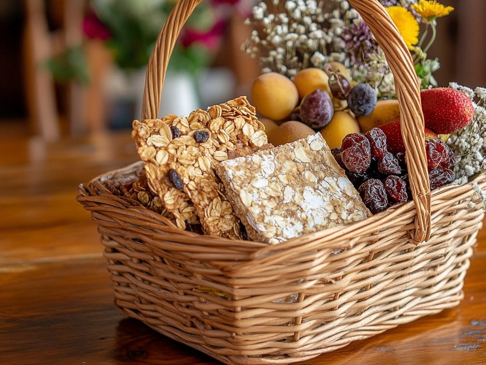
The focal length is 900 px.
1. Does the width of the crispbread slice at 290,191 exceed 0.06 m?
Yep
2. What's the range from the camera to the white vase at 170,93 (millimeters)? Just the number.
1361
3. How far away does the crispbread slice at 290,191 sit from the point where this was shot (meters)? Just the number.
0.726
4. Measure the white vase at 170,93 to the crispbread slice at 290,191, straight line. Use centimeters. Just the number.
66.9
